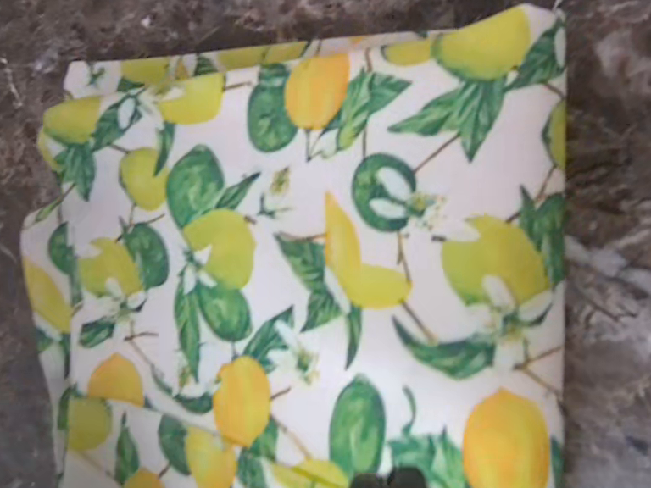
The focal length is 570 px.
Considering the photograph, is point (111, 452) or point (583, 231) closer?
point (583, 231)

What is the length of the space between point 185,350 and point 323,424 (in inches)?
2.10

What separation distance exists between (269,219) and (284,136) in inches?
0.85

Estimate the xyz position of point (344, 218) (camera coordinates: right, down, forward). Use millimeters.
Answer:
(6, -7, 146)

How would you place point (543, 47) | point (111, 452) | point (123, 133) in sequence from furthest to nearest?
point (111, 452) > point (123, 133) > point (543, 47)

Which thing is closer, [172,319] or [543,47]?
[543,47]

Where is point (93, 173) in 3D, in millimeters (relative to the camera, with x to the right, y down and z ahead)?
(-73, -22, 191)

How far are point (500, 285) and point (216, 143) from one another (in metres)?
0.089

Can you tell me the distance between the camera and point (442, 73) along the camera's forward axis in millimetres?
131

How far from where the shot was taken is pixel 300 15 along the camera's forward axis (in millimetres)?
178

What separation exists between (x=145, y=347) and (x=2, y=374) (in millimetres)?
110

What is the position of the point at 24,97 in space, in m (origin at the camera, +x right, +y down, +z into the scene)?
(-0.124, -0.059, 0.249)

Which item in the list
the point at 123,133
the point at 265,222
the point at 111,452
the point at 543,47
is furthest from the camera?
the point at 111,452

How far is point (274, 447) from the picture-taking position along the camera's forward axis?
0.162 metres

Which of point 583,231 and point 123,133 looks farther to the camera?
point 123,133

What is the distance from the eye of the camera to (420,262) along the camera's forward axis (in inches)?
5.31

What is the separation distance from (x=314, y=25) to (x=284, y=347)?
0.092 meters

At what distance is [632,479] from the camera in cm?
14.0

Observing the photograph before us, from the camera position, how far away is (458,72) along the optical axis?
0.424ft

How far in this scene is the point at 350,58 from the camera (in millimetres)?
145

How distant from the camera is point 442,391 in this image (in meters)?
0.132

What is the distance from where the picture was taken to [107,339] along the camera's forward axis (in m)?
0.201

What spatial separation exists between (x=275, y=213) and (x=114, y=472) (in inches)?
4.08
